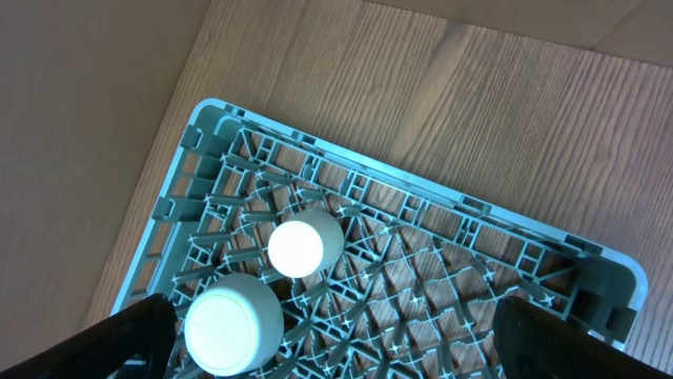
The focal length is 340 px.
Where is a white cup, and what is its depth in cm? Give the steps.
Location: (235, 314)
Endpoints: (192, 355), (276, 297)
Span in pixels = sqrt((276 - 192)^2 + (355 - 297)^2) = 102 px
Physical span: about 11.3 cm
Depth = focal length * physical span / span in pixels = 340 * 11.3 / 102 = 37.7 cm
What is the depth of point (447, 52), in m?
0.45
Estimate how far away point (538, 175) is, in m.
0.40
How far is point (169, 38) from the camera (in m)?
0.51
